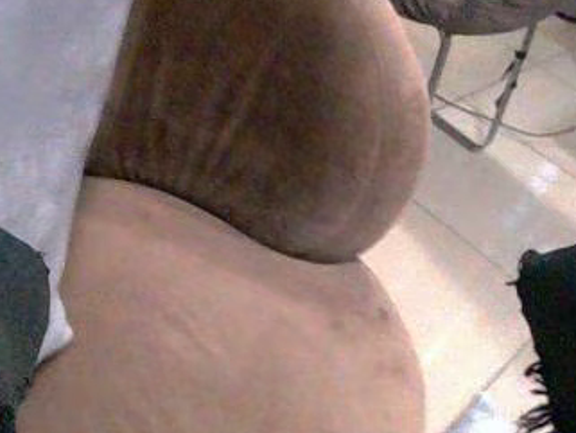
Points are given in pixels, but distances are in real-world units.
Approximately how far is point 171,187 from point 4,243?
70.1cm

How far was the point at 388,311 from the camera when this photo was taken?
780 mm

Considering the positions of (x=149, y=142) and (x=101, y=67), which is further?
(x=149, y=142)

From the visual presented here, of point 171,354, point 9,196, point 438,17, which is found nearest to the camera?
point 9,196

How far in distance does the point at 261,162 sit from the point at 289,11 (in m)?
0.150

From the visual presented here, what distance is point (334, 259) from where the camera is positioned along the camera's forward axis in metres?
0.792

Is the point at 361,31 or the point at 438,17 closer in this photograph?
the point at 361,31

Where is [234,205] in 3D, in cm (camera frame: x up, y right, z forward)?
(1.1, -5.9, 77.5)

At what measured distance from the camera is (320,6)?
0.688 m

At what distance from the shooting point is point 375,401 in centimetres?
66.3

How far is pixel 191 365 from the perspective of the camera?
59.3cm

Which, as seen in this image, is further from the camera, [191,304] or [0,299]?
[191,304]

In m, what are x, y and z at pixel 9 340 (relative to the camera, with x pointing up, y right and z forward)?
(-0.014, -0.032, 0.082)

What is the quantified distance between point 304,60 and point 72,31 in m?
0.364

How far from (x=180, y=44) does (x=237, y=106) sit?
0.270 feet

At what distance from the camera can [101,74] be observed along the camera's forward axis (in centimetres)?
39.3

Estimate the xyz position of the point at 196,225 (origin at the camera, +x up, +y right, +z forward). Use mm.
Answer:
(-10, -97, 763)

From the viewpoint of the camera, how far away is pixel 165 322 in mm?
621

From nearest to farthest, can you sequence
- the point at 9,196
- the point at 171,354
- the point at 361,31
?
1. the point at 9,196
2. the point at 171,354
3. the point at 361,31

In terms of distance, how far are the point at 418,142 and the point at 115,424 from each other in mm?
396

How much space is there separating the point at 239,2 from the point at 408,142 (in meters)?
0.211

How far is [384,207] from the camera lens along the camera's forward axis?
0.758m

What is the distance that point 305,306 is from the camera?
2.350 feet
